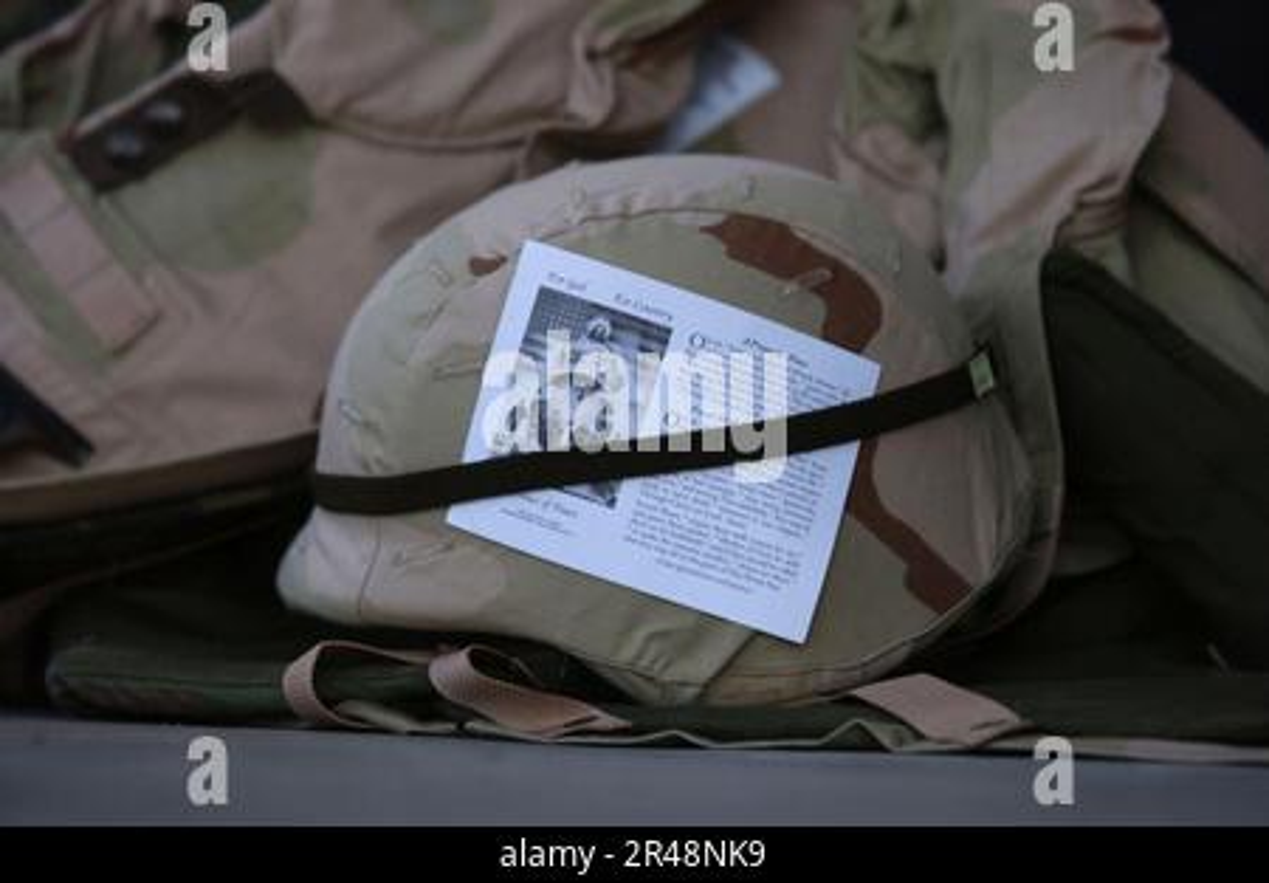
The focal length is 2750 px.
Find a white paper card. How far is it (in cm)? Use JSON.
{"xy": [692, 509], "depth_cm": 98.4}
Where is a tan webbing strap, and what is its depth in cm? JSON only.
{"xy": [514, 698], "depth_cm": 97.2}
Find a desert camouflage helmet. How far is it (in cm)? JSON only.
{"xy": [726, 258], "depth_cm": 100.7}
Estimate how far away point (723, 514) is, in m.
0.985
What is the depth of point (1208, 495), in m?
1.051
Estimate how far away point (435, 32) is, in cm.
117.3
